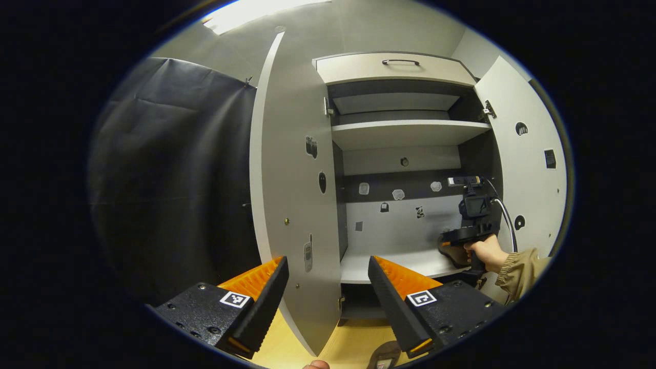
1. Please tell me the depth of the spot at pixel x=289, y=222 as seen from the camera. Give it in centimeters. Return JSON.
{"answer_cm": 16.0}
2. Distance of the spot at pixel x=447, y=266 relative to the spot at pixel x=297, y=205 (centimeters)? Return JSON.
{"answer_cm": 45.5}
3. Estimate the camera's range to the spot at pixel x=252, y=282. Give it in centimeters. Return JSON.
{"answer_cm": 8.8}
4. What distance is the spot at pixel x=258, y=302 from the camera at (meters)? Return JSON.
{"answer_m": 0.067}
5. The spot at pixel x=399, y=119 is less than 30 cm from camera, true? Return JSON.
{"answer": false}
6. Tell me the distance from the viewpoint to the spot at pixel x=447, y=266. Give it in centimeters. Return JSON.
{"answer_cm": 31.2}
